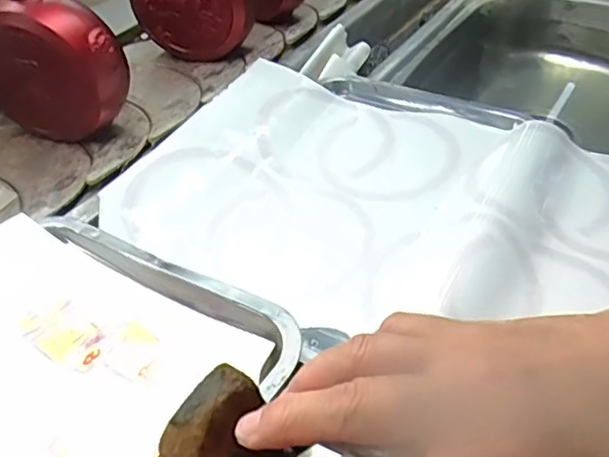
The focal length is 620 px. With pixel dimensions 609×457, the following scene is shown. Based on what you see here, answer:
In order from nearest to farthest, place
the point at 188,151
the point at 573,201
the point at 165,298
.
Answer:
the point at 165,298
the point at 573,201
the point at 188,151

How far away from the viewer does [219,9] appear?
2.243ft

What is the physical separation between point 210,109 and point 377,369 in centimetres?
45.7

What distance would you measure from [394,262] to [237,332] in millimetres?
166

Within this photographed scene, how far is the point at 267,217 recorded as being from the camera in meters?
0.562

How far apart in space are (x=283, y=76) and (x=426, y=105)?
0.163 metres

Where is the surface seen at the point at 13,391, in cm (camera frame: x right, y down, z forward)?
(-16.9, 9.5, 38.3)

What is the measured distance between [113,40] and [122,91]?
0.174 ft

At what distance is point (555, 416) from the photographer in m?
0.204

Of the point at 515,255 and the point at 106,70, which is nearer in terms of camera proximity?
the point at 515,255

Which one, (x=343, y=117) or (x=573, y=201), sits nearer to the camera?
(x=573, y=201)

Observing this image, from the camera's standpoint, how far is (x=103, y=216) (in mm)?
522

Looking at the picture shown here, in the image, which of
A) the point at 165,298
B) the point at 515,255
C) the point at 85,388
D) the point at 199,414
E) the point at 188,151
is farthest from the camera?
the point at 188,151

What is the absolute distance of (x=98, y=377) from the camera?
377mm

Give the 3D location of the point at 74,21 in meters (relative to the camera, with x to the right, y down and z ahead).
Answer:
(-0.202, -0.183, 0.549)

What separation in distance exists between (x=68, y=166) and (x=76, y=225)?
141 millimetres

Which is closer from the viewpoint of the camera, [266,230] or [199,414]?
[199,414]

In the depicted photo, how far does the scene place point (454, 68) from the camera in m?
0.909

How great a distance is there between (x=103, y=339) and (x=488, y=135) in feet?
1.283

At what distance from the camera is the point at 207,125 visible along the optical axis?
2.028 feet

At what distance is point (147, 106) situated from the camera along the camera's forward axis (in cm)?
66.4

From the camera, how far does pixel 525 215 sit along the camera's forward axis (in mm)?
501

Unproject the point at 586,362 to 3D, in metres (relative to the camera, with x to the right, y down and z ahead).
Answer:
(0.101, 0.048, 0.217)
